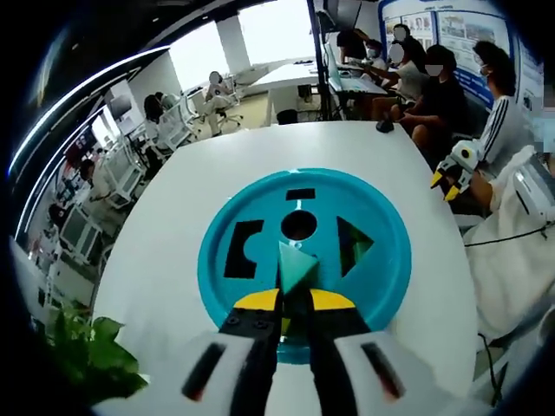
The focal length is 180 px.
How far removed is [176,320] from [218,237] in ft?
1.026

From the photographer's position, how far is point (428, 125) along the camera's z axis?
2.746 feet

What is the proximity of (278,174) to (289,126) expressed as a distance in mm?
610

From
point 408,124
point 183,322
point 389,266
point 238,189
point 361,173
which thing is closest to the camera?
point 389,266

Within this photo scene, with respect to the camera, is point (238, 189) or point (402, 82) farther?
point (402, 82)

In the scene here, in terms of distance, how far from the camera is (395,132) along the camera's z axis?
0.599 meters

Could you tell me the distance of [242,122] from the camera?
2850 mm

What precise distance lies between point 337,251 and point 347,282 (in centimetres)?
2.9

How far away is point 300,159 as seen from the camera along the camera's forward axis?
565 mm

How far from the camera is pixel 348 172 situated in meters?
0.493

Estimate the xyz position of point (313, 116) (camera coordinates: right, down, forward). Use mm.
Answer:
(348, -1414, 2472)

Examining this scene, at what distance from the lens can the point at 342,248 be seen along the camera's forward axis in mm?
152

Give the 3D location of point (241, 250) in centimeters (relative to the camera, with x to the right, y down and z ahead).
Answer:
(-4.7, 3.9, 17.0)

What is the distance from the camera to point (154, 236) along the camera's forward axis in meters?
0.474

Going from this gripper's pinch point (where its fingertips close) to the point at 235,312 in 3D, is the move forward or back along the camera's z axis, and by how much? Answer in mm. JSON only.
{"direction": "back", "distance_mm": 44}

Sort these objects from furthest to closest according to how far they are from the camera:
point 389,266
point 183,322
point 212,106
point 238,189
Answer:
point 212,106
point 238,189
point 183,322
point 389,266

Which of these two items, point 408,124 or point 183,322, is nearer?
point 183,322

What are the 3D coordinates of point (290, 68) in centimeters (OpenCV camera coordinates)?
(-0.5, -232.7, 233.1)

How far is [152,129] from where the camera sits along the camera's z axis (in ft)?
5.495

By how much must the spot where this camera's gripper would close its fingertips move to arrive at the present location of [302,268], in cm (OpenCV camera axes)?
(1.1, -0.9, 0.3)

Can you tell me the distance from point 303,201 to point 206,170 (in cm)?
57.7

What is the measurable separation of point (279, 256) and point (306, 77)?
209.3 cm

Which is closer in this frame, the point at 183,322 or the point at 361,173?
the point at 183,322

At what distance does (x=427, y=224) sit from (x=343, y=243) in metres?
0.336

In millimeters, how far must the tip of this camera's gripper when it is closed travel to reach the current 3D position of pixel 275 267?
30

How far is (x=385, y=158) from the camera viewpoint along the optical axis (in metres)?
0.507

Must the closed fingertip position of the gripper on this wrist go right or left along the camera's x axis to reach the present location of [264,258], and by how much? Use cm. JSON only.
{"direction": "left", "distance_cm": 2.1}
